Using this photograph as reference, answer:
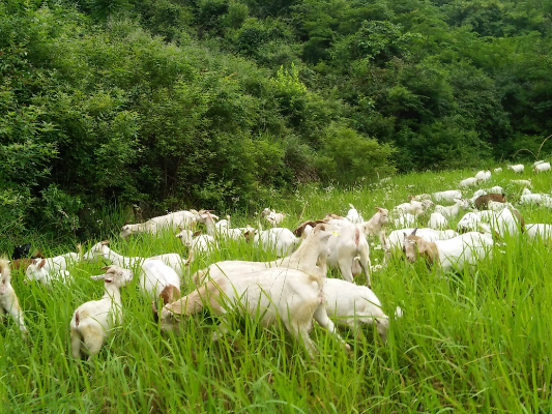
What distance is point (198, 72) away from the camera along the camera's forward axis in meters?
12.8

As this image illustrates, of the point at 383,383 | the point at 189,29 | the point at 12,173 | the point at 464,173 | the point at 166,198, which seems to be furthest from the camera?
the point at 189,29

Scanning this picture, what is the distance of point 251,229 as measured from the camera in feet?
16.4

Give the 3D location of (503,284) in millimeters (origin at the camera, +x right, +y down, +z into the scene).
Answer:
(1417, 480, 2913)

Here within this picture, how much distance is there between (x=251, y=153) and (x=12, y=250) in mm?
7278

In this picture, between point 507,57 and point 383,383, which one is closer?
point 383,383

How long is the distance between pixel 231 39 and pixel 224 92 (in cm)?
1357

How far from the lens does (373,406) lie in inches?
79.6

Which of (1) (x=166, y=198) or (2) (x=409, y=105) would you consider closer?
(1) (x=166, y=198)

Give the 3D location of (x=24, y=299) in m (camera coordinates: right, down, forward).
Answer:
(-1.92, 0.71, 3.54)

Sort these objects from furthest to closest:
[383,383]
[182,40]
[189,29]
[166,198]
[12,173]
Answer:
[189,29], [182,40], [166,198], [12,173], [383,383]

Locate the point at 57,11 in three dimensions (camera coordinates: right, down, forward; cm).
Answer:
(-469, -419, 996)

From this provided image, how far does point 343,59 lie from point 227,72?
9.68 metres

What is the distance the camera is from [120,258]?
4.11 metres

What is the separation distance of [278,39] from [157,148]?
646 inches

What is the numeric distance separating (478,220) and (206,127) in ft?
26.9

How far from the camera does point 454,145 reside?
21145mm

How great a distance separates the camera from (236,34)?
79.9ft

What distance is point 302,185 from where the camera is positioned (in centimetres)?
1477

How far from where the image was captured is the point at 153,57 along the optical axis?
1145 centimetres

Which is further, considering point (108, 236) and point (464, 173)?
point (464, 173)

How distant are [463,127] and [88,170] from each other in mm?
19244

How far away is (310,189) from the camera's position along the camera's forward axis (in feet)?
45.1
